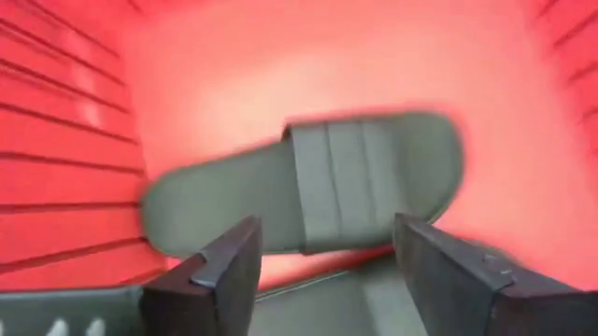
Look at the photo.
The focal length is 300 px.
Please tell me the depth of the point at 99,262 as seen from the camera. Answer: 213 mm
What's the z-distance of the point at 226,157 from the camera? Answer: 268 mm
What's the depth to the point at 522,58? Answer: 267 mm
